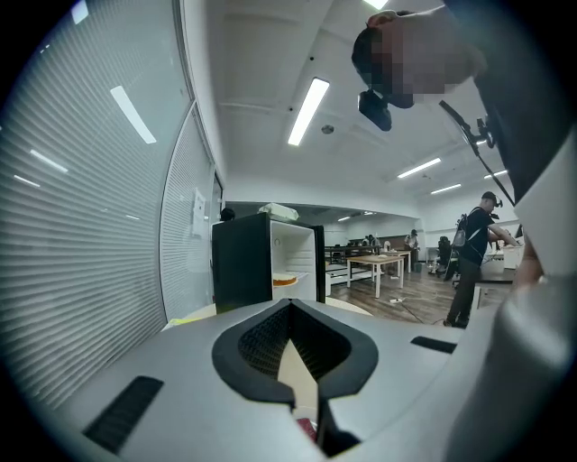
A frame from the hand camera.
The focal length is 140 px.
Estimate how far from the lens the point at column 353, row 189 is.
3.75 m
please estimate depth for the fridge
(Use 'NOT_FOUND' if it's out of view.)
0.40 m
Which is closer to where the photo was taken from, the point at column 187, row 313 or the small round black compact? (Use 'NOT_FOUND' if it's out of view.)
NOT_FOUND
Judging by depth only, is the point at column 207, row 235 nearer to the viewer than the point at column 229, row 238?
no
